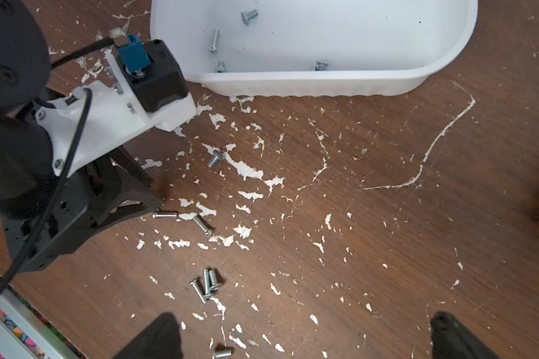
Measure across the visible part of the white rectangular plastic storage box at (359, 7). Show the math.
True span ≈ 24.1 cm
Edge pixels: (152, 7), (476, 7)
Span in the image = 476 - 152 = 324 px
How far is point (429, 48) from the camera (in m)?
0.258
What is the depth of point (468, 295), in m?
0.233
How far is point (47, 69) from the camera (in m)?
0.117
